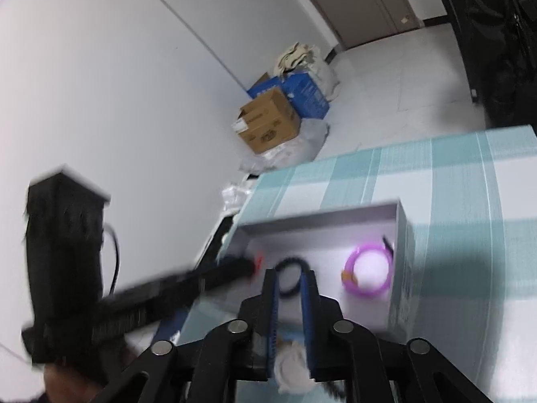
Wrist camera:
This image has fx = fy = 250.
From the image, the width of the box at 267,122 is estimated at 28.7 centimetres.
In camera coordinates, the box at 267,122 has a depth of 110.3 centimetres.
